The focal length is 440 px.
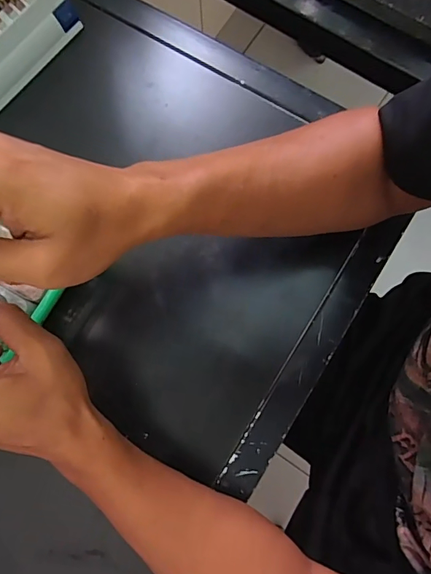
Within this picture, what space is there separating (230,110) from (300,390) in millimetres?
307

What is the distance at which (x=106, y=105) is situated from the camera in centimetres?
51.0

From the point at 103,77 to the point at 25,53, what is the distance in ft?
0.273

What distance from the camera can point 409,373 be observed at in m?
0.378

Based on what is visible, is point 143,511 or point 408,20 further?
point 408,20

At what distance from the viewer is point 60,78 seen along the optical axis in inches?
19.81

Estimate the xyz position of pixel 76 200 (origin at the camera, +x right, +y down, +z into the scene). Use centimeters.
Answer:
(-7.2, -4.4, 22.7)

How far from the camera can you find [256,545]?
33.5 cm

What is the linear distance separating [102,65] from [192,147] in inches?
5.38

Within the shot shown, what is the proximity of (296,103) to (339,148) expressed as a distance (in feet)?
0.560

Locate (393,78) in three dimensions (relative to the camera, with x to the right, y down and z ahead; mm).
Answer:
(172, -201, 436)

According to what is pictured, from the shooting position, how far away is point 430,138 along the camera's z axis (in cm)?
29.3

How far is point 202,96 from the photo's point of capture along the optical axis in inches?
19.10

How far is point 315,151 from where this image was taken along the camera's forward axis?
0.329 meters

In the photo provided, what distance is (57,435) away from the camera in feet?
0.979

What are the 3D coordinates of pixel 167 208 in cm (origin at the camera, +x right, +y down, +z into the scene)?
(-3.0, -4.7, 26.9)

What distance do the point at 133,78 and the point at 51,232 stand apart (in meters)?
0.347

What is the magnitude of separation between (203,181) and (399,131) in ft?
0.483

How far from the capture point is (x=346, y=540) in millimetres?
523
